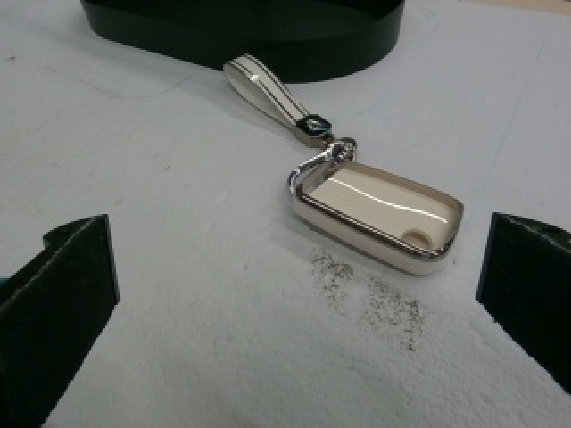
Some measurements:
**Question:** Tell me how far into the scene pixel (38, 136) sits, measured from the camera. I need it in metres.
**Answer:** Close to 0.234 metres.

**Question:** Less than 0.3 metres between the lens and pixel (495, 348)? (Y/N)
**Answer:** Y

